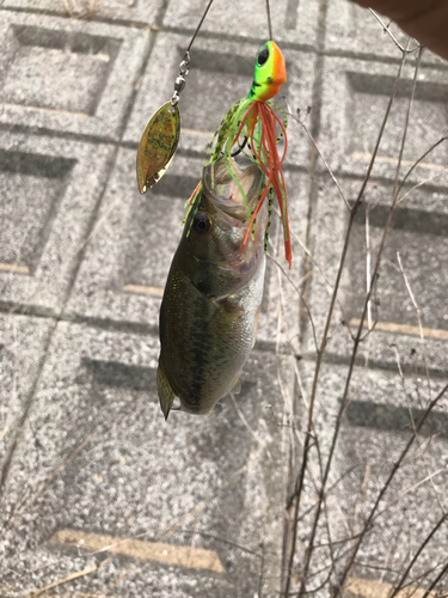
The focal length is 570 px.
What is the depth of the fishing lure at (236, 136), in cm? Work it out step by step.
Edges: (261, 47), (266, 250)
Actual size ≈ 8.7 cm
Size in the image = √((266 − 261)² + (250 − 47)²) = 203 px
Depth = focal length × actual size / size in the image = 570 × 8.7 / 203 = 24.4 cm
